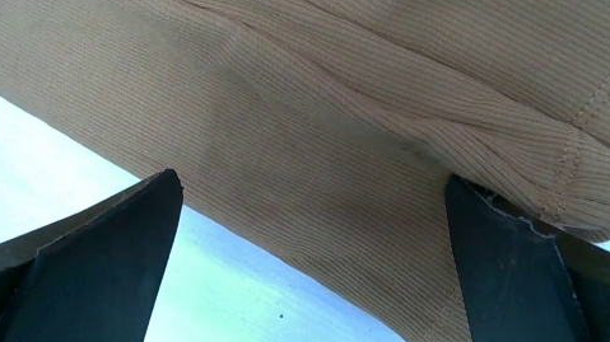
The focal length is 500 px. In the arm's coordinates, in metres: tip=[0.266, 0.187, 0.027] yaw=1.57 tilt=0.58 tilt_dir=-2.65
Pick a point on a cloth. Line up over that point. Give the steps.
Cloth: pixel (316, 15)
Spot straight below the gripper: (323, 171)
Offset right in the image ≈ -0.002 m
Offset up in the image ≈ 0.048 m
Image right, in the arm's axes = (cos(yaw), sin(yaw)) = (cos(1.57), sin(1.57)) = (0.001, 1.000)
Image up, in the arm's axes = (-sin(yaw), cos(yaw)) = (-1.000, 0.001)
Move = offset right × image right + offset up × image up = -0.002 × (0.001, 1.000) + 0.048 × (-1.000, 0.001) = (-0.048, -0.002) m
New position = tip + move = (0.266, 0.187) + (-0.048, -0.002) = (0.218, 0.185) m
Distance to move = √((-0.048)² + (-0.002)²) = 0.048 m
Lined up already (within 0.02 m)? 0.048 ≥ 0.02, so no
